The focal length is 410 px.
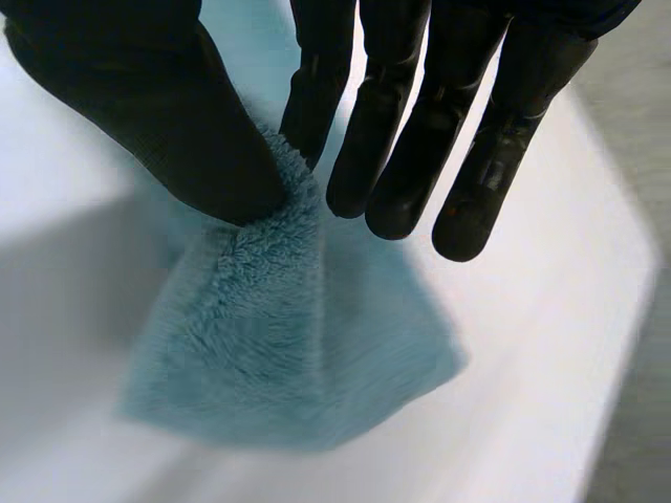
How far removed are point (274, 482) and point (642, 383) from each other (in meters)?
0.771

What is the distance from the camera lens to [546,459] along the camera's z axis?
1.049 feet

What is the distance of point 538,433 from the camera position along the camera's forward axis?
321 mm

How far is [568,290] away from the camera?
0.414 metres

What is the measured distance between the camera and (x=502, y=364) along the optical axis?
31.7 cm

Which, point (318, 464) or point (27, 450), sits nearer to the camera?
point (27, 450)

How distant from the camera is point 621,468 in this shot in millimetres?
817

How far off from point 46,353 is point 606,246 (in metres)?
0.569

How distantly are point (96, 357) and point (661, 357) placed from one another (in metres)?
0.821

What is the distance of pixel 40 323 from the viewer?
0.173m

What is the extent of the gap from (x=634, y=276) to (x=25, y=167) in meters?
0.634

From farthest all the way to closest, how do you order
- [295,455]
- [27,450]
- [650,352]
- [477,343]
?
[650,352]
[477,343]
[295,455]
[27,450]

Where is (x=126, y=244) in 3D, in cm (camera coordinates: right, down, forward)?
(-9.8, -0.2, 19.6)

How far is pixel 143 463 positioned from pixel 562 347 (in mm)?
353

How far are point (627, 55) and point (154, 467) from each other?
0.677m

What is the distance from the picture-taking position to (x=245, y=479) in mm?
200

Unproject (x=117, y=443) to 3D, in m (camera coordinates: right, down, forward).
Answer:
(-0.093, 0.085, 0.178)

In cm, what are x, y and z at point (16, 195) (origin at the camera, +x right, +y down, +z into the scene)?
(-13.7, -2.3, 17.8)

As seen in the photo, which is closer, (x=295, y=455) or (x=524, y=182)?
(x=295, y=455)

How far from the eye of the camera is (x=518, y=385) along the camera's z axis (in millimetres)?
322

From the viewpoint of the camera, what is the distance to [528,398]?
0.325 metres

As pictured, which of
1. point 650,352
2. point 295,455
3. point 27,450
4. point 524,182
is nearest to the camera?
point 27,450

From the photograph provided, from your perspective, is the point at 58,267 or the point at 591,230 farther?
the point at 591,230
